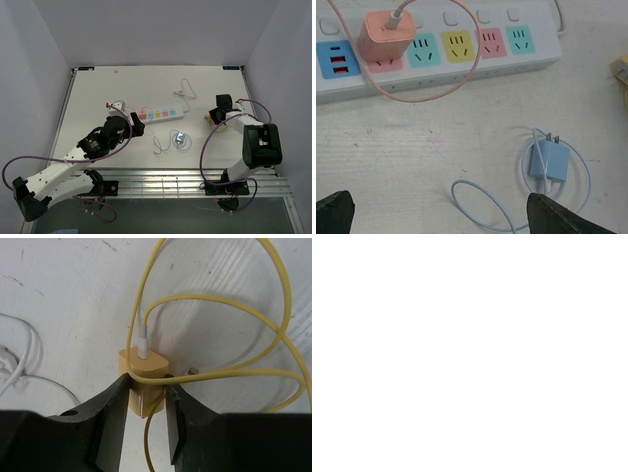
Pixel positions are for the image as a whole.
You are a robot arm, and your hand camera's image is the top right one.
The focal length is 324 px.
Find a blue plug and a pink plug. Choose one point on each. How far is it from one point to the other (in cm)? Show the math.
Blue plug: pixel (548, 161), depth ≈ 37.9 cm
Pink plug: pixel (384, 36), depth ≈ 26.8 cm
Difference across the image ≈ 19.9 cm
Depth difference = 37.9 − 26.8 = 11.1 cm
Distance = √(difference across the image² + depth difference²) = √(19.9² + 11.1²) = 22.8 cm
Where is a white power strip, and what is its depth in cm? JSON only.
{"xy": [424, 46], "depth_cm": 32.7}
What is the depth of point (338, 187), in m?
0.31
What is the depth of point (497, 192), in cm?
37.8
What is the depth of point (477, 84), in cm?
38.3
